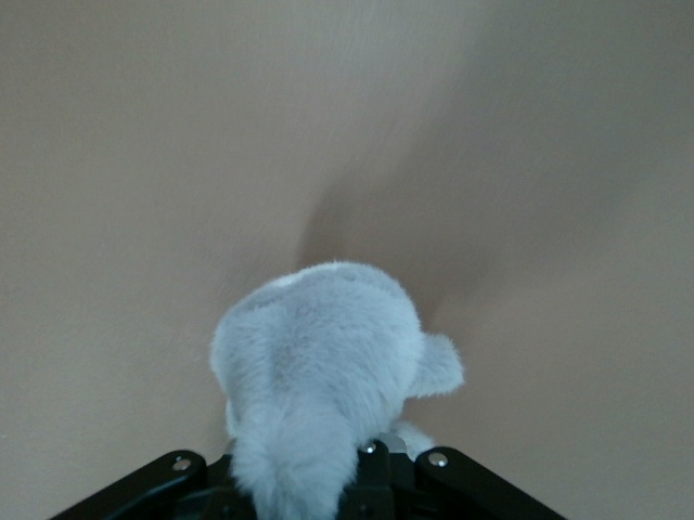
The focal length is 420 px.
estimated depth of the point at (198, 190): 0.19 metres
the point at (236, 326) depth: 0.14 metres
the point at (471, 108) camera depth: 0.18 metres
